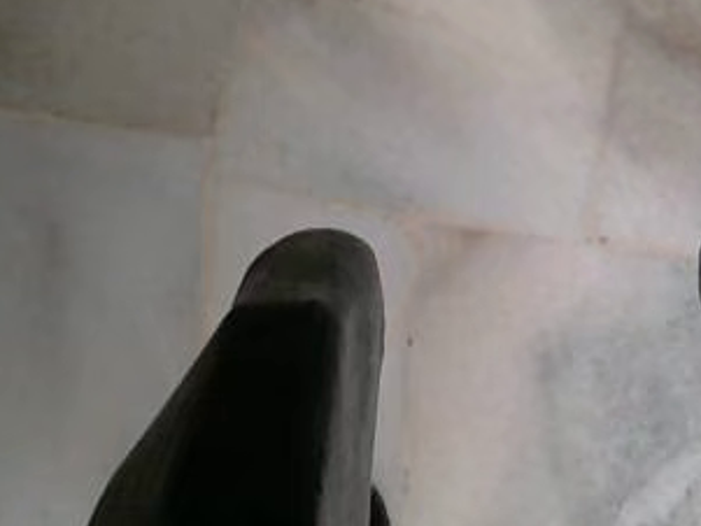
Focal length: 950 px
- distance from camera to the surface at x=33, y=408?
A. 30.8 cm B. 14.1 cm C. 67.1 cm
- C. 67.1 cm
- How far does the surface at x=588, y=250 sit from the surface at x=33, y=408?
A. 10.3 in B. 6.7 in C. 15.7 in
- C. 15.7 in
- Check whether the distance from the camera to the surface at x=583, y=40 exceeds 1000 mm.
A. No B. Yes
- A. No
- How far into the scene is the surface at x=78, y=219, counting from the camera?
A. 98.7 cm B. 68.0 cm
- B. 68.0 cm
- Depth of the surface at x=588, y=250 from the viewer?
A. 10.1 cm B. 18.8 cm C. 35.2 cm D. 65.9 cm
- D. 65.9 cm
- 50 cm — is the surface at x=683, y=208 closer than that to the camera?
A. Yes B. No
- B. No
